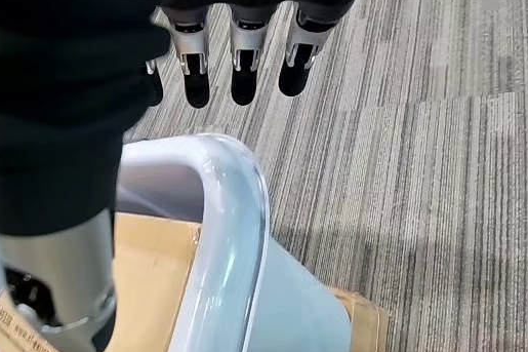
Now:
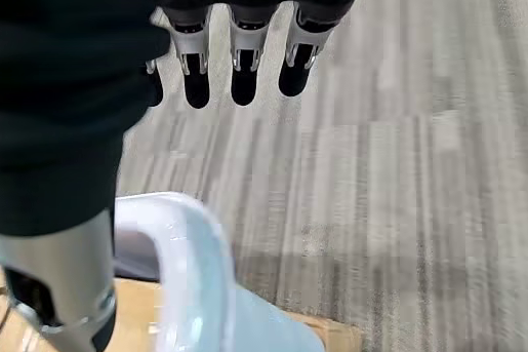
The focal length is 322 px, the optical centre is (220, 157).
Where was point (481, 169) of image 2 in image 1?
out of view
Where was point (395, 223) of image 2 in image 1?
[435, 208]
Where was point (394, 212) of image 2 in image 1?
[435, 198]
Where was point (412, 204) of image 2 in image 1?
[456, 190]
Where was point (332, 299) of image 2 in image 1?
[361, 279]
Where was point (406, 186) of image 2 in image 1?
[451, 171]
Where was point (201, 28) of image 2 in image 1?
on the gripper
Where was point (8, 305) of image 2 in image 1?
hidden
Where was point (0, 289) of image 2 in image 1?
hidden
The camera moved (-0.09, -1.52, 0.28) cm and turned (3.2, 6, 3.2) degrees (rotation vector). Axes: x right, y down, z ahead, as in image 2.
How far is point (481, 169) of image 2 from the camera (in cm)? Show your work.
Match in image 1: out of view, so can't triangulate
Depth ≈ 48.7 cm
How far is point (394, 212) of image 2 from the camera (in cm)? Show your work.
Match in image 1: (435, 198)
Lens distortion: small
With the camera's turn undone = (435, 198) rotated by (-3.2, -6, -3.2) degrees = (393, 203)
Disparity in y = 203 - 212 = -9 px, too small to triangulate
Depth ≈ 51.2 cm
